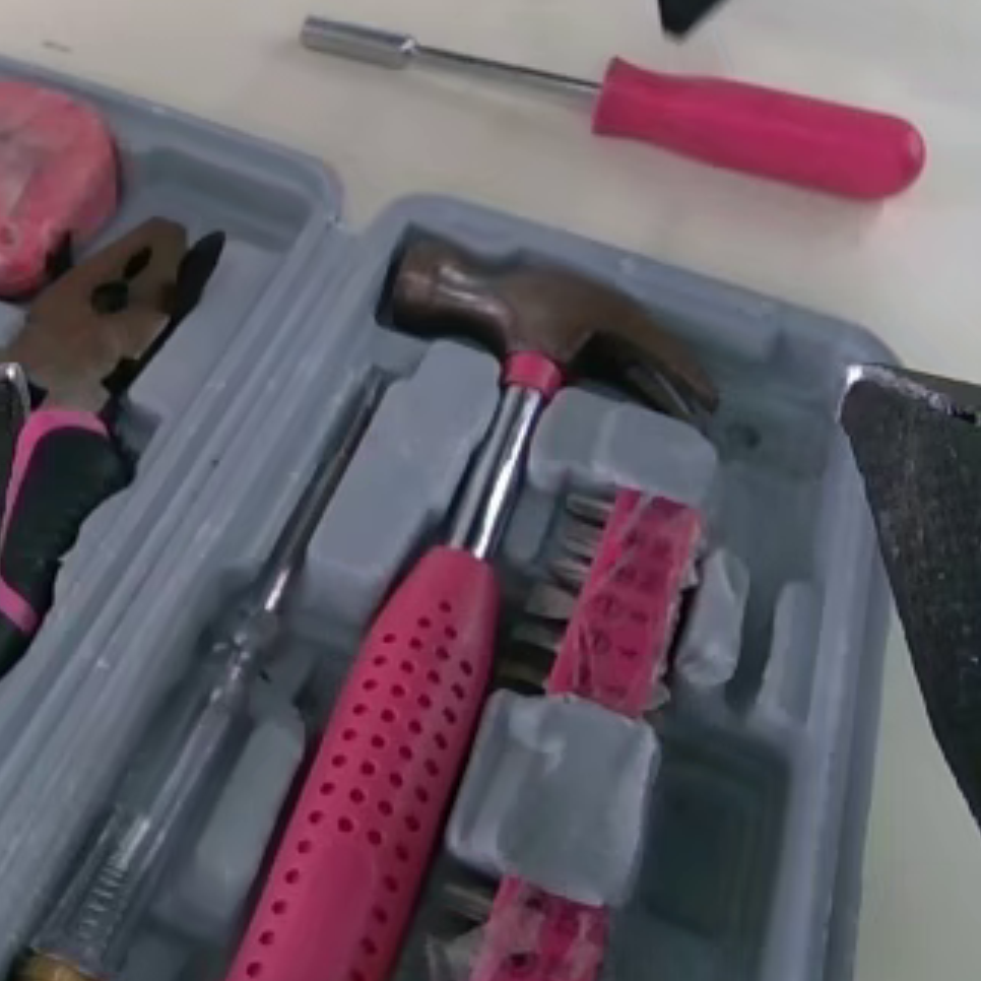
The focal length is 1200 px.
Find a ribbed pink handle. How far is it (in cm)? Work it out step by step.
Pixel: (345, 875)
Edge pixels: (305, 785), (438, 840)
Size in the image = √((438 − 305)² + (840 − 785)²) = 144 px
Actual size ≈ 2.2 cm
Depth = focal length × actual size ÷ size in the image = 1200 × 2.2 ÷ 144 = 18.3 cm
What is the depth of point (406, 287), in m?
0.269
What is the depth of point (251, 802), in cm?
19.1
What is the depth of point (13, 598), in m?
0.206
